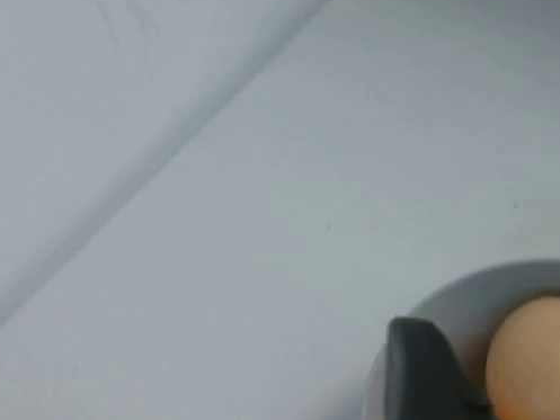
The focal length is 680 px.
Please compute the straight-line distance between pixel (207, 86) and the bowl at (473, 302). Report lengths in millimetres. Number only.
327
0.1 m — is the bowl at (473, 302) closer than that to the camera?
no
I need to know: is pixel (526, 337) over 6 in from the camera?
yes
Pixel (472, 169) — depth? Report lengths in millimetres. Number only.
398
